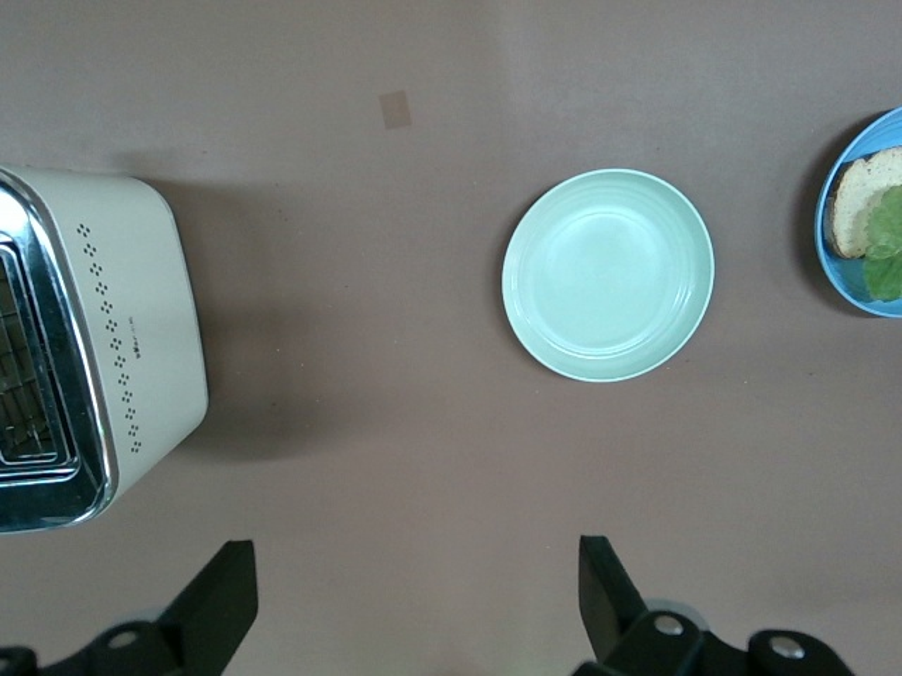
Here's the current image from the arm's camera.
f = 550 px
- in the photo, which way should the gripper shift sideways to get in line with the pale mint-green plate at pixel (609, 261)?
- Right.
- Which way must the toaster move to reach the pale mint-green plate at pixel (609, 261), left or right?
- Right.
